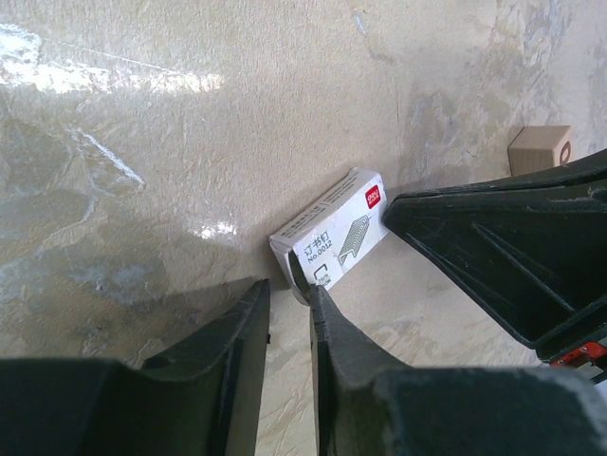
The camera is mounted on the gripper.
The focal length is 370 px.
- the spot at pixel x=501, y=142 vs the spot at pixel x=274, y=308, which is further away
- the spot at pixel x=501, y=142
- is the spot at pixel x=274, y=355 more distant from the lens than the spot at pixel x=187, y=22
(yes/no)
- yes
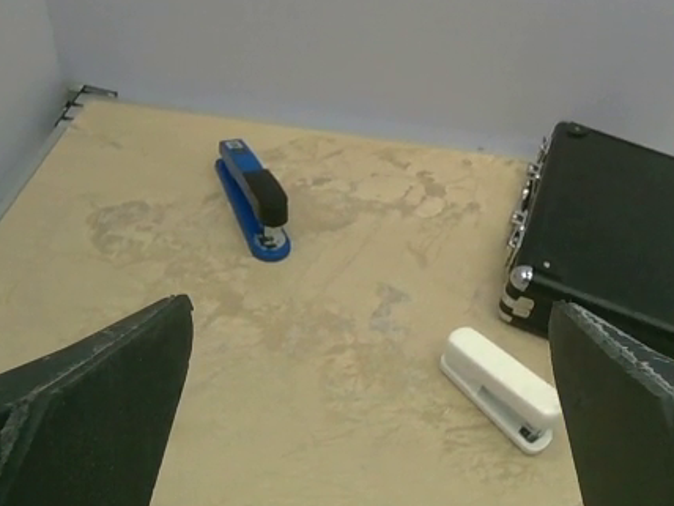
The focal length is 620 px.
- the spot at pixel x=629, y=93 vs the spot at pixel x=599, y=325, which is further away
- the spot at pixel x=629, y=93
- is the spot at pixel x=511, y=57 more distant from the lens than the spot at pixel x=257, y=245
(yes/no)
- yes
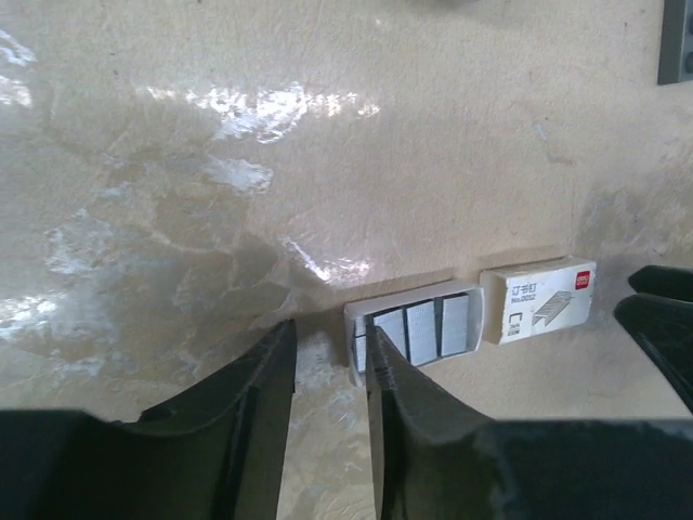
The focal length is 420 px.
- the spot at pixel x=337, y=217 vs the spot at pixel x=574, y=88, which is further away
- the spot at pixel x=574, y=88
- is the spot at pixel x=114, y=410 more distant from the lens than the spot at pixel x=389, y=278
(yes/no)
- no
